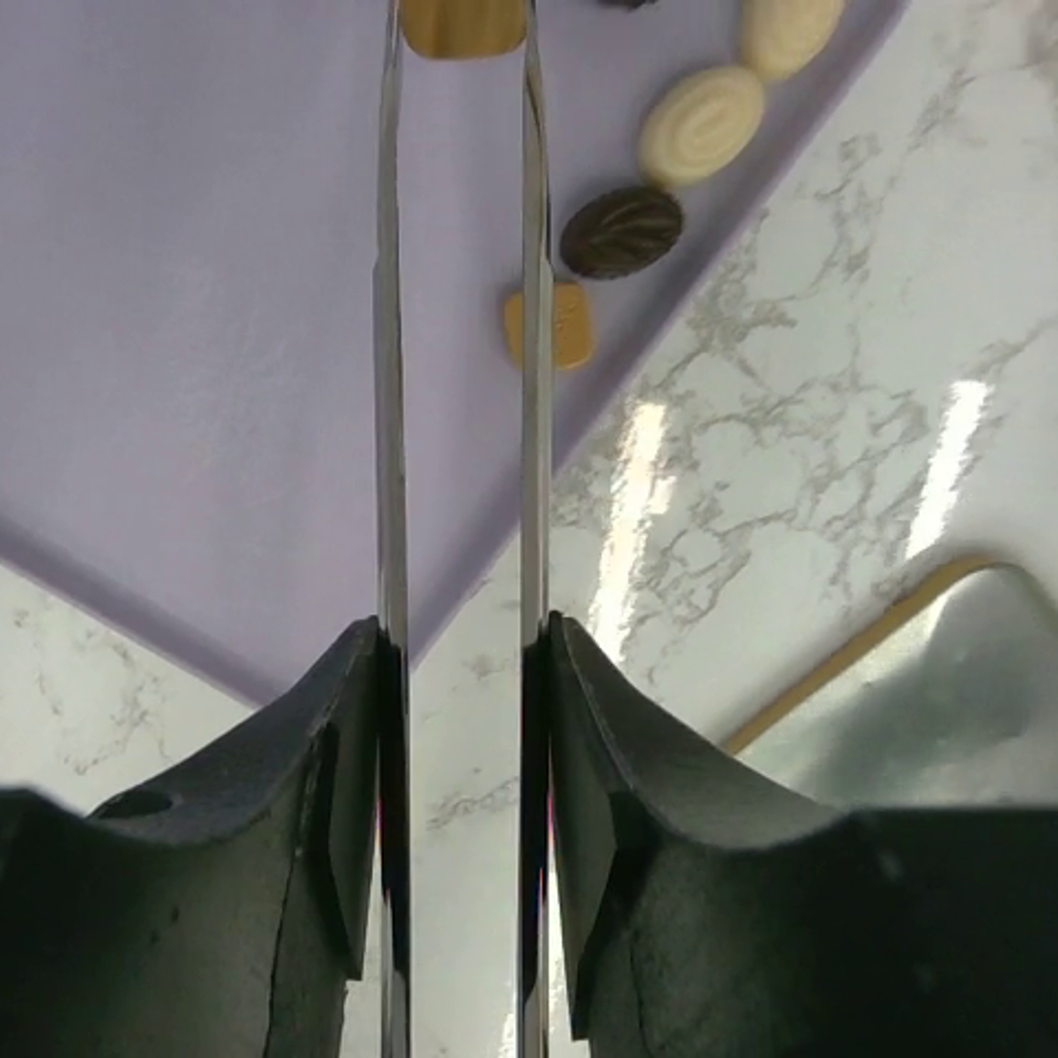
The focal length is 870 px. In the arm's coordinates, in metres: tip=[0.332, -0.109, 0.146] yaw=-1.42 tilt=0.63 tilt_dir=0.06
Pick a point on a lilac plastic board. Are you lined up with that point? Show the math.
Lilac plastic board: pixel (67, 274)
Spot straight below the gripper: (440, 487)
Gap right in the picture ≈ -0.108 m
Gap up in the picture ≈ 0.067 m
Picture right, in the arm's axes = (cos(yaw), sin(yaw)) = (cos(-1.42), sin(-1.42)) = (0.150, -0.989)
Picture up, in the arm's axes = (-sin(yaw), cos(yaw)) = (0.989, 0.150)
Move = gap right × picture right + gap up × picture up = -0.108 × (0.150, -0.989) + 0.067 × (0.989, 0.150) = (0.050, 0.117) m
Goal = tip + move = (0.332, -0.109) + (0.050, 0.117) = (0.382, 0.008) m
Distance to move = √(0.050² + 0.117²) = 0.127 m
Lined up (within 0.02 m)? 0.127 ≥ 0.02, so no
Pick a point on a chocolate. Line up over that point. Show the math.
Chocolate: pixel (624, 230)
Spot straight below the gripper: (440, 487)
Gap right in the picture ≈ 0.053 m
Gap up in the picture ≈ 0.077 m
Picture right, in the arm's axes = (cos(yaw), sin(yaw)) = (cos(-1.42), sin(-1.42)) = (0.150, -0.989)
Picture up, in the arm's axes = (-sin(yaw), cos(yaw)) = (0.989, 0.150)
Move = gap right × picture right + gap up × picture up = 0.053 × (0.150, -0.989) + 0.077 × (0.989, 0.150) = (0.084, -0.041) m
Goal = tip + move = (0.332, -0.109) + (0.084, -0.041) = (0.416, -0.150) m
Distance to move = √(0.084² + (-0.041)²) = 0.093 m
Lined up to begin with (within 0.02 m)? 0.093 ≥ 0.02, so no
